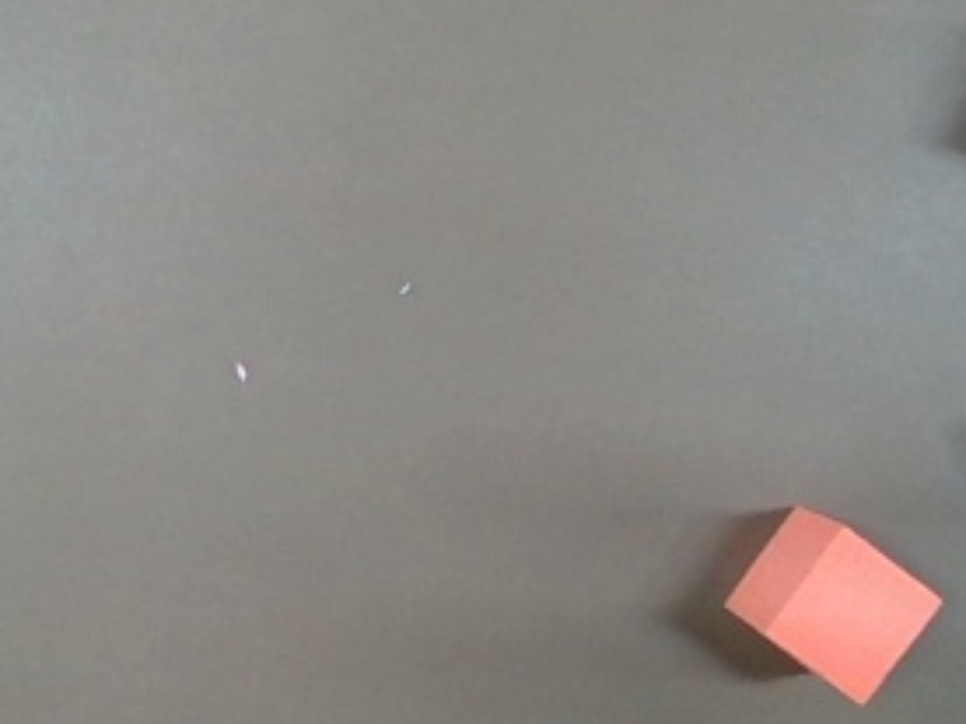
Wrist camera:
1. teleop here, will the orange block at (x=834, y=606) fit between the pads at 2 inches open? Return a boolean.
False
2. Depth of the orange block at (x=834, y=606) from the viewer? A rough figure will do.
Approximately 62 centimeters.
